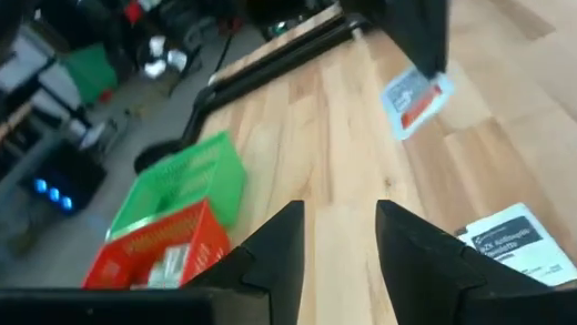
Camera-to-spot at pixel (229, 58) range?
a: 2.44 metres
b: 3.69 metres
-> b
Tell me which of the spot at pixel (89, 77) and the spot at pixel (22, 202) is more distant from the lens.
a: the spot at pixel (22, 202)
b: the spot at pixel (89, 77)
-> b
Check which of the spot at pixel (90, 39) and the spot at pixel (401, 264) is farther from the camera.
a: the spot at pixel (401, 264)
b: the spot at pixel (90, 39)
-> b
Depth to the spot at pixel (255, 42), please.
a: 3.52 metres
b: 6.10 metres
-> a
